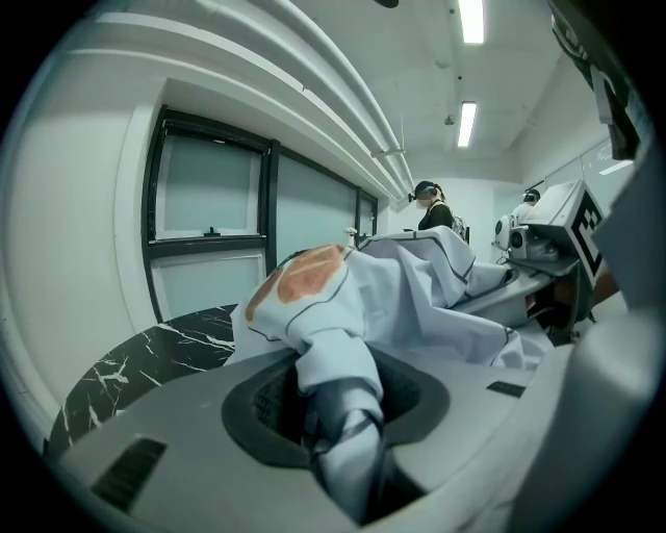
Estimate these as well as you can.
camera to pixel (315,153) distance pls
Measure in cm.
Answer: around 136.8 centimetres
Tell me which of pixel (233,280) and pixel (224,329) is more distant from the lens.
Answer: pixel (233,280)
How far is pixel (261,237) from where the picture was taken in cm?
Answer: around 120.7 centimetres
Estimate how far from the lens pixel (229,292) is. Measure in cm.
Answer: around 108.6 centimetres
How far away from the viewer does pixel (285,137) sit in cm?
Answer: around 106.4 centimetres
